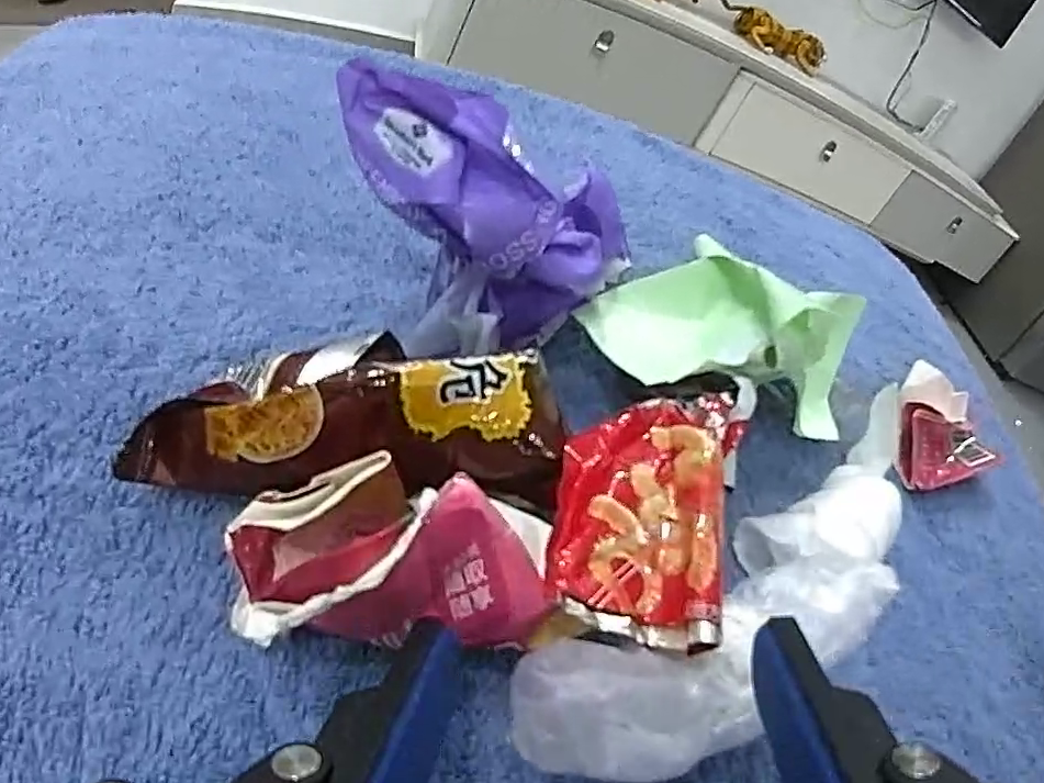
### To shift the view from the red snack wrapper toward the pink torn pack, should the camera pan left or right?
left

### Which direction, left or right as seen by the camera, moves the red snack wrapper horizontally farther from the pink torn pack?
right

